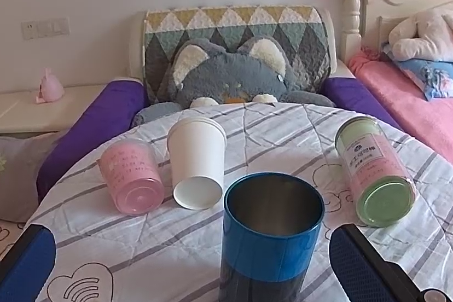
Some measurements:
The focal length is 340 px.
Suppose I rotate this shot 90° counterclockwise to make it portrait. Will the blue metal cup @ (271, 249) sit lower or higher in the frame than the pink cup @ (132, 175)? higher
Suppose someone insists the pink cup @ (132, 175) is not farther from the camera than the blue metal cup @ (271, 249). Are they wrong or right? wrong
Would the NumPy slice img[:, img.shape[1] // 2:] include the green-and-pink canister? yes
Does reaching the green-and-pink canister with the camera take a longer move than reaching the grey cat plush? no
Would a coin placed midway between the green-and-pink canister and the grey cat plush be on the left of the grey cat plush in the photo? no
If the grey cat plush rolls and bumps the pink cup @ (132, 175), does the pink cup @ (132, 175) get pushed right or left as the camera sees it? left
